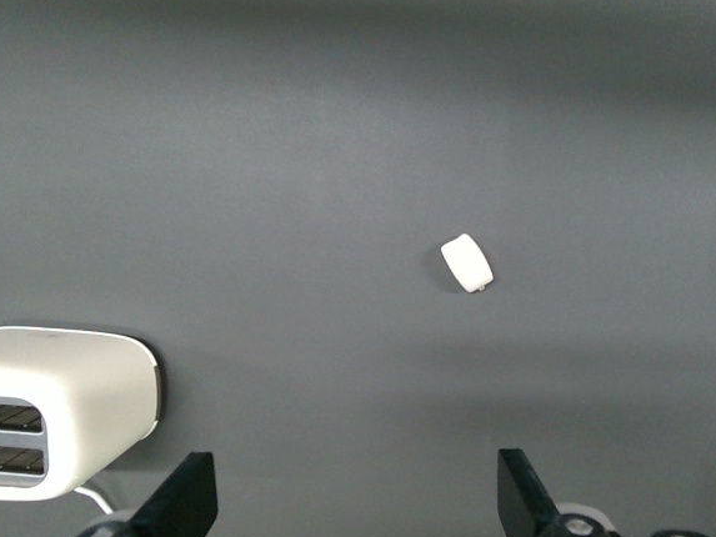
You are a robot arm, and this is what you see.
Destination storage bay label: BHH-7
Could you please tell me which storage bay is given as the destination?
Bay BHH-7
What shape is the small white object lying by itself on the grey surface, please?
A rounded, slightly bulging rectangle
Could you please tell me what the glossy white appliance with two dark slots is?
A toaster
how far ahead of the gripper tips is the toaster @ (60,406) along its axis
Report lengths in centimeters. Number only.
25.6
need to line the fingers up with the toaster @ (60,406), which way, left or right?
left
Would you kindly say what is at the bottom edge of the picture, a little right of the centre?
It is a black finger of the gripper.
